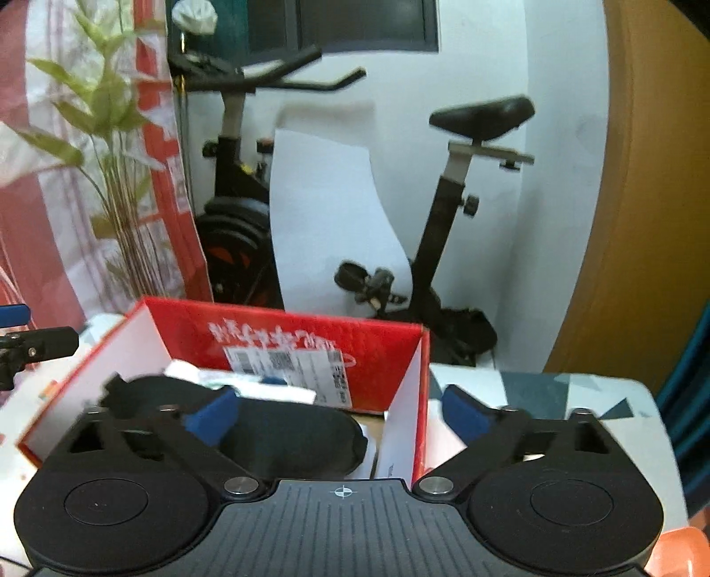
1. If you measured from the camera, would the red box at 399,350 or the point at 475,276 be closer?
The red box at 399,350.
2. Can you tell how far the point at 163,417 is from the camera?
8.6 centimeters.
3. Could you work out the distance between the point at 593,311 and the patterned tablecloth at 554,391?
19.0 centimeters.
